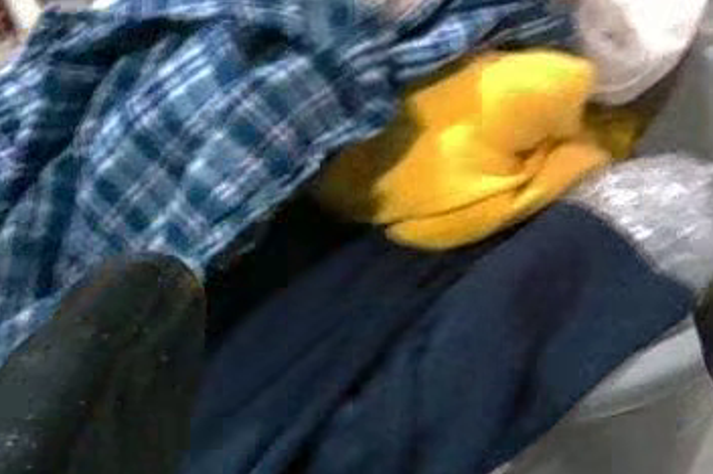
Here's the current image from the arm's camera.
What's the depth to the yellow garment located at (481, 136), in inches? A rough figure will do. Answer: 13 inches
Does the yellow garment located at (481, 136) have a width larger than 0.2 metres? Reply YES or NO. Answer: NO
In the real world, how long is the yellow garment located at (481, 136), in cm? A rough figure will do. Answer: 12 centimetres
